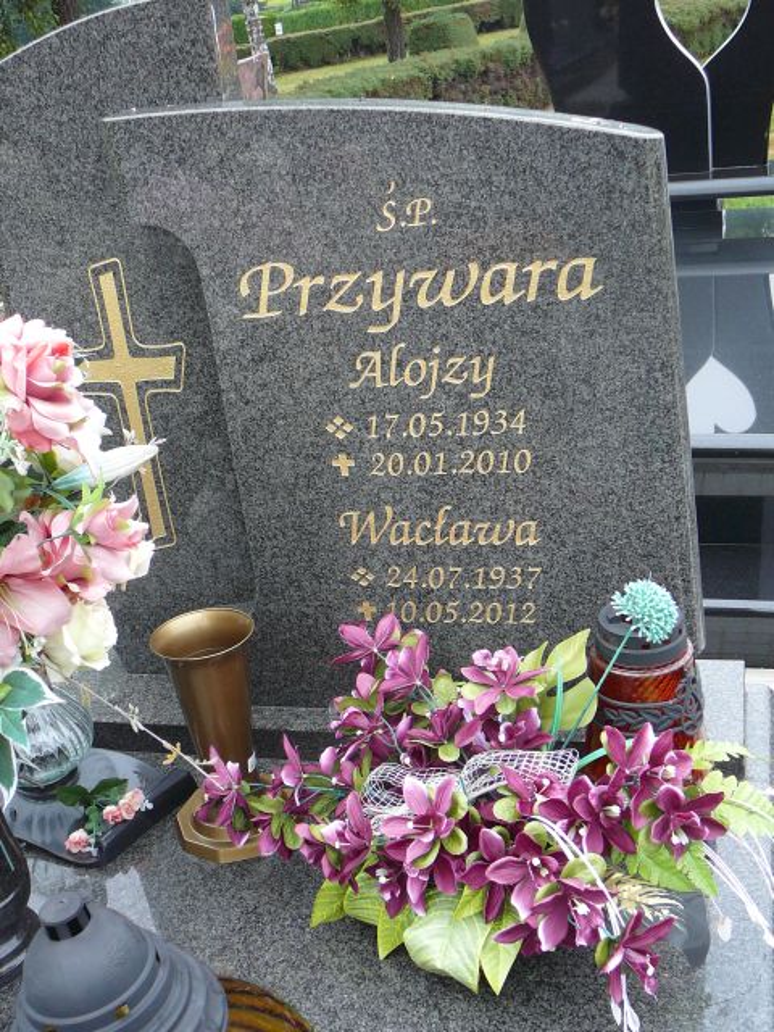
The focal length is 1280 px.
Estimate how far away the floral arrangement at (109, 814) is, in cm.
163.7
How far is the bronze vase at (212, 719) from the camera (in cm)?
162.4
